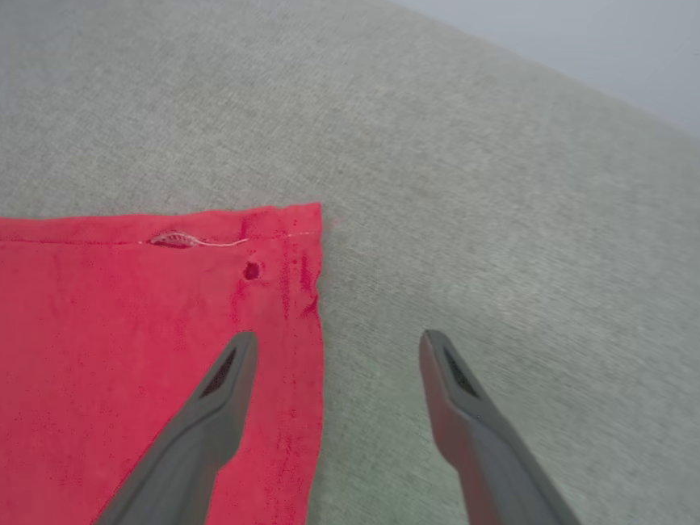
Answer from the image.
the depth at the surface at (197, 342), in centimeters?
It's roughly 17.0 cm from the lens.
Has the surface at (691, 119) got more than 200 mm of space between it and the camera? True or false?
True
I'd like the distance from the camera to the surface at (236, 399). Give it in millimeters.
I'd estimate 83 mm.
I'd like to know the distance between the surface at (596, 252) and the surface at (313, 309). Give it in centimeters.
I get 15.0 cm.
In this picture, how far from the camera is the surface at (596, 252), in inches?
Approximately 8.4 in.
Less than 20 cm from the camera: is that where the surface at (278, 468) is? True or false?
True
